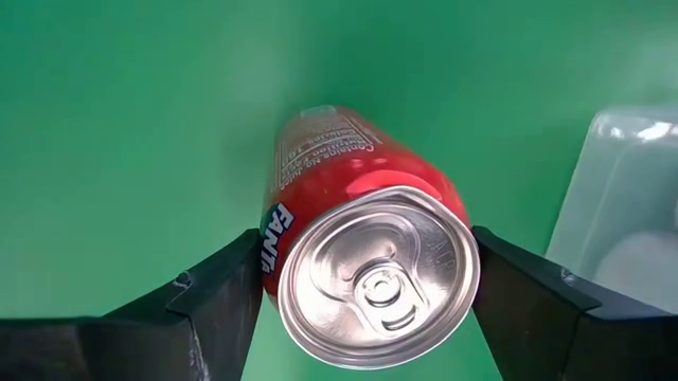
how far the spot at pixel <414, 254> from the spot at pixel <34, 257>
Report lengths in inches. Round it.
10in

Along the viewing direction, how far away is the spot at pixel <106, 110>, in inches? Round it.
8in

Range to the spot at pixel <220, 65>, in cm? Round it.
20cm

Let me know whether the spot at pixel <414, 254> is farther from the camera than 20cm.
no

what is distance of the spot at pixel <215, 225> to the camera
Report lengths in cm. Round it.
22cm

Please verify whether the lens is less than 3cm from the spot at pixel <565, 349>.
no

